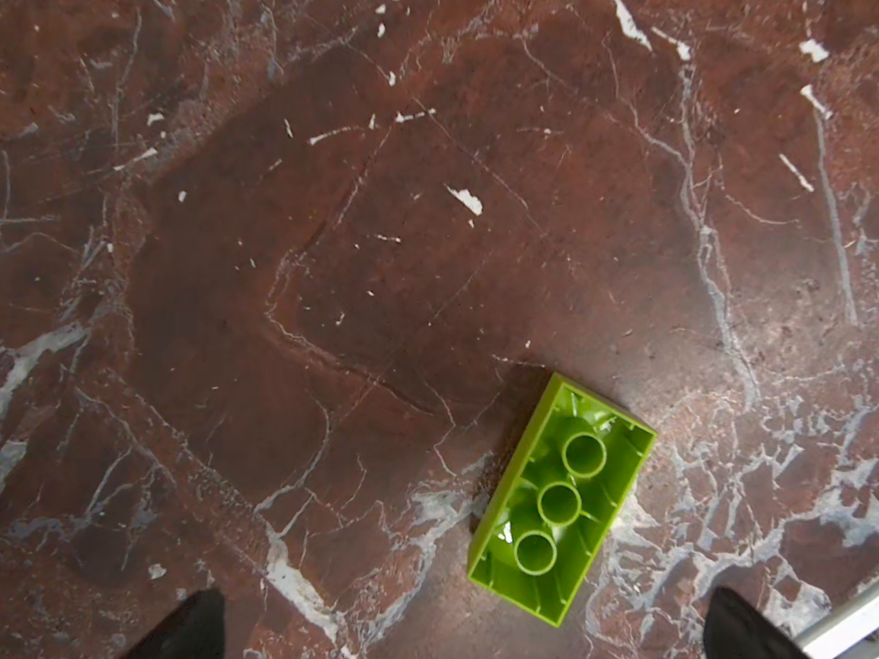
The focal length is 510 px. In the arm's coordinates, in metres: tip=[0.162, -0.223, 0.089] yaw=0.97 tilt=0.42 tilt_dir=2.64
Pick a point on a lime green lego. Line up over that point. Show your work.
Lime green lego: at (580, 452)
Where the gripper would land: (468, 475)
Offset right in the picture ≈ 0.035 m
Offset up in the picture ≈ 0.012 m
Picture right, in the arm's axes = (cos(yaw), sin(yaw)) = (cos(0.97), sin(0.97)) = (0.565, 0.825)
Picture up, in the arm's axes = (-sin(yaw), cos(yaw)) = (-0.825, 0.565)
Move = offset right × picture right + offset up × picture up = 0.035 × (0.565, 0.825) + 0.012 × (-0.825, 0.565) = (0.010, 0.036) m
Goal = tip + move = (0.162, -0.223) + (0.010, 0.036) = (0.172, -0.187) m
Length of the move = √(0.010² + 0.036²) = 0.037 m
Lined up to begin with (within 0.02 m)? 0.037 ≥ 0.02, so no
